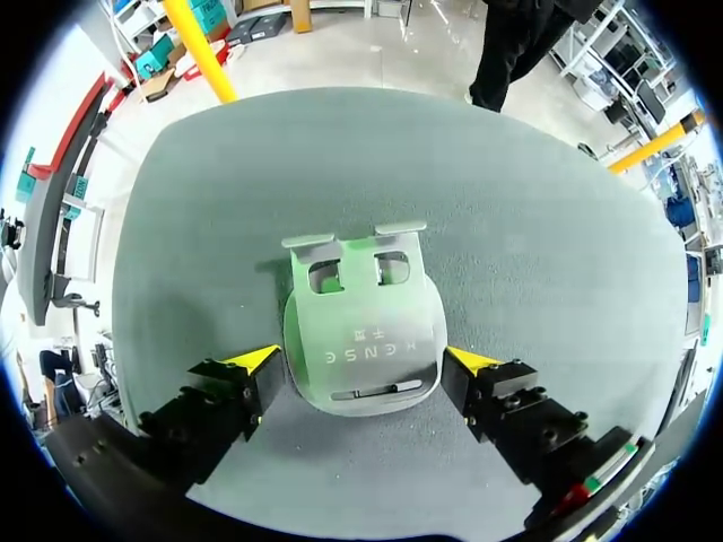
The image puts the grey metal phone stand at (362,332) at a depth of 100 mm.
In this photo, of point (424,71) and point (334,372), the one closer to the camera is point (334,372).
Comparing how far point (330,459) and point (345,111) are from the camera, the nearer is point (330,459).
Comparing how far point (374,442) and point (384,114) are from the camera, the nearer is point (374,442).
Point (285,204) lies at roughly 125 mm from the camera.
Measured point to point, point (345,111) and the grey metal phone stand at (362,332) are 137 mm apart.
